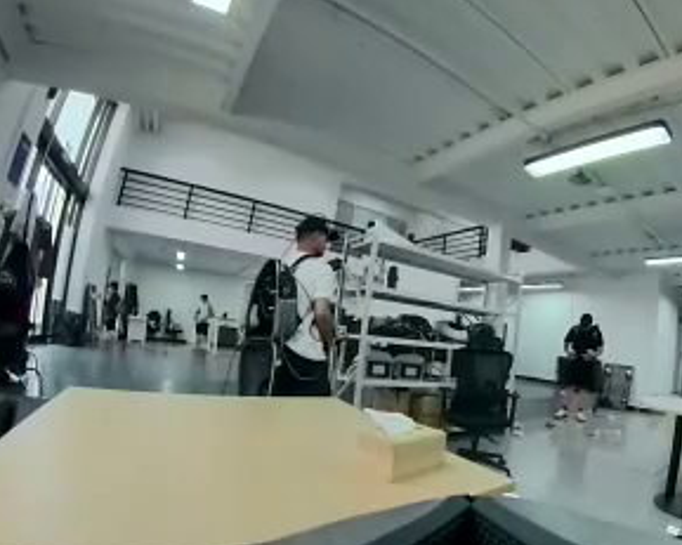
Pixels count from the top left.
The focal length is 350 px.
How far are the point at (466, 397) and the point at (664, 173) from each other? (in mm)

2851 mm.

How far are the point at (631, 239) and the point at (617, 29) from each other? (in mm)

3824 mm.

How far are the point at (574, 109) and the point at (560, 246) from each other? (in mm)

3144 mm.

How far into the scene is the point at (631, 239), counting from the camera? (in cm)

398.9 cm.

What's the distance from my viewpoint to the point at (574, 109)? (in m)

1.983 m.

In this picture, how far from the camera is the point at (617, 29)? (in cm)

140.4 cm.

